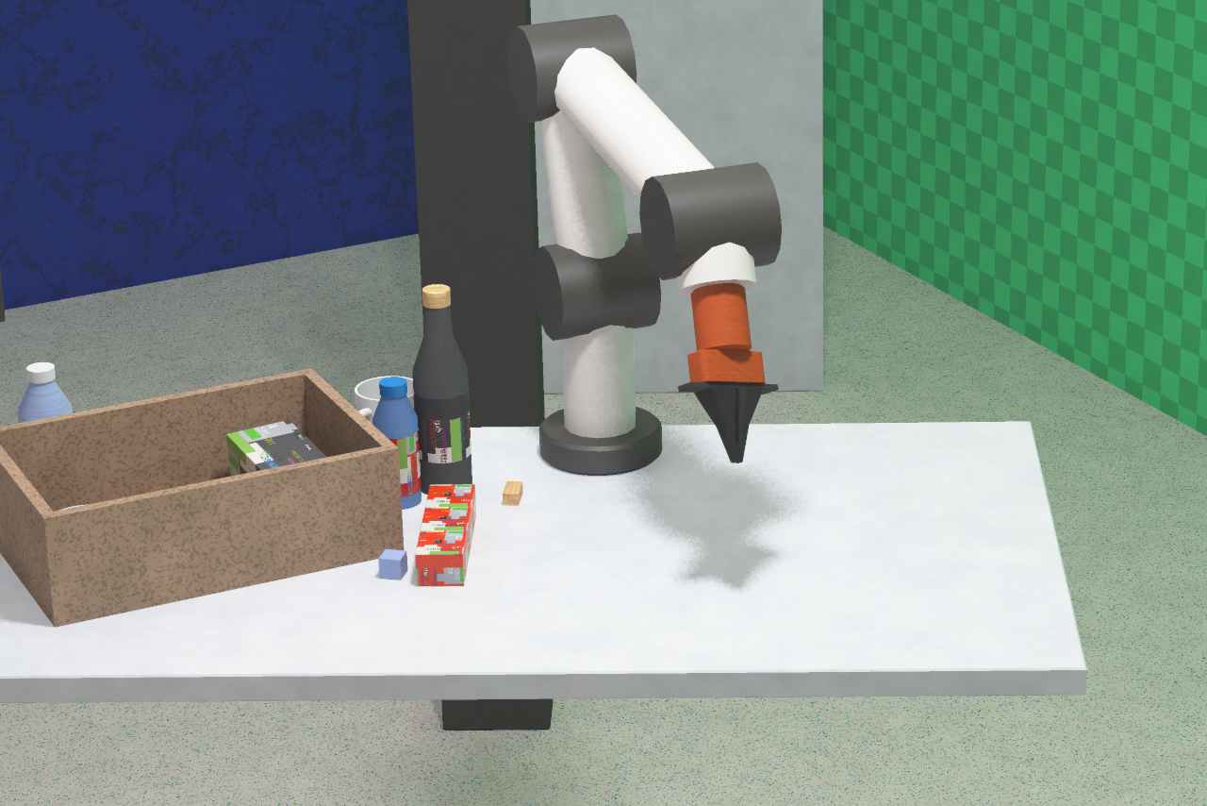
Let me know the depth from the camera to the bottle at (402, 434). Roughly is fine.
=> The bottle at (402, 434) sits about 357cm away.
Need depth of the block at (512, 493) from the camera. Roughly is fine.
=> 360cm.
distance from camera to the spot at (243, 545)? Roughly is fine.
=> Depth: 341cm.
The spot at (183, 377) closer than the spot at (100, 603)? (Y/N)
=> N
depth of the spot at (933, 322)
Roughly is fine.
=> About 678cm.
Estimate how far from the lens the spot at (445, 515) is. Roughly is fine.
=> That's 349cm.
